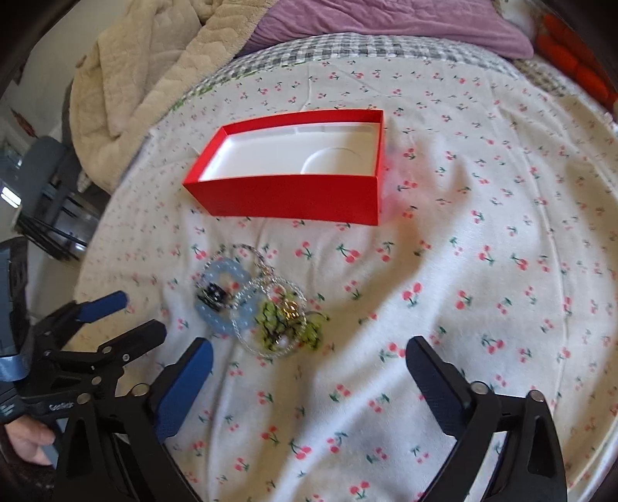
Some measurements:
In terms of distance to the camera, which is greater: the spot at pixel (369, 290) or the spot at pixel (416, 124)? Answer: The spot at pixel (416, 124).
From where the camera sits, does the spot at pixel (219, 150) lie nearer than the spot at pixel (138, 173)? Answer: Yep.
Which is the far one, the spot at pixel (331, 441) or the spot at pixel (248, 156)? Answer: The spot at pixel (248, 156).
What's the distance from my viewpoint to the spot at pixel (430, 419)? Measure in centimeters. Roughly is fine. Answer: Approximately 12 centimeters.
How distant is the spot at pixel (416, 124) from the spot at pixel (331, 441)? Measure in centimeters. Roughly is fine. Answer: Approximately 31 centimeters.
